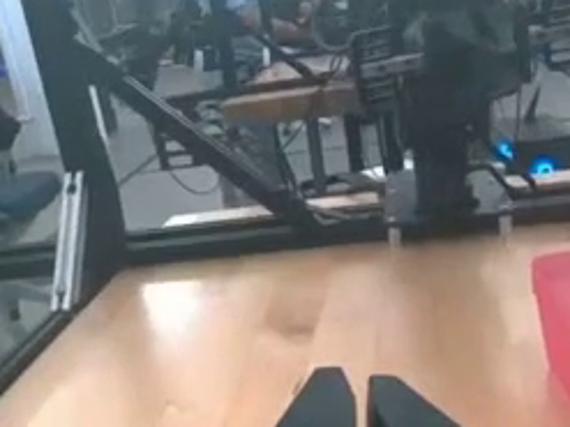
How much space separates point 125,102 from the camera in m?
0.782

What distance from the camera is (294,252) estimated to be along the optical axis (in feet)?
2.542

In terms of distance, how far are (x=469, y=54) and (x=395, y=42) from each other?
6.0 cm

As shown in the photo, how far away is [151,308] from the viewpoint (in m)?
0.685

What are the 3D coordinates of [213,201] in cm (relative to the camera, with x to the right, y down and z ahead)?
(-9.0, -1.3, 96.4)

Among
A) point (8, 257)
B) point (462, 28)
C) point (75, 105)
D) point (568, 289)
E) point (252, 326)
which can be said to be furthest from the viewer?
point (8, 257)

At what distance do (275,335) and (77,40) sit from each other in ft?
1.251

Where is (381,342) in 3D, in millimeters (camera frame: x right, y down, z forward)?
(71, 94, 538)

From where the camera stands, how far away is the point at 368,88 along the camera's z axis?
586mm

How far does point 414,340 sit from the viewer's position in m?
0.534

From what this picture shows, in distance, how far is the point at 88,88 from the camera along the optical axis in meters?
0.782

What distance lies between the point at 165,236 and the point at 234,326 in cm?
27.4

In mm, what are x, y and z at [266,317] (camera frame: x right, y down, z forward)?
(-15, 87, 621)

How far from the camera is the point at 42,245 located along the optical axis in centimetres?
88.6

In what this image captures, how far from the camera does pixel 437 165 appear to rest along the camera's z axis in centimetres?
73.2

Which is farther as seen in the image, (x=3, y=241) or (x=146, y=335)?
(x=3, y=241)

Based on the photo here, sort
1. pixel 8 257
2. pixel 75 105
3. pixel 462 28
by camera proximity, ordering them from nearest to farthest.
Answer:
pixel 462 28 < pixel 75 105 < pixel 8 257

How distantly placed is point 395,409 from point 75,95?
745 millimetres

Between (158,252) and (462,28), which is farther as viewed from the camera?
(158,252)

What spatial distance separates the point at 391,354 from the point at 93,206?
411 millimetres

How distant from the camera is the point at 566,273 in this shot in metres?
0.467

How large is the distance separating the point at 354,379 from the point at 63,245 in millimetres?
705

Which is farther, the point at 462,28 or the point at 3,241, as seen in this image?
the point at 3,241
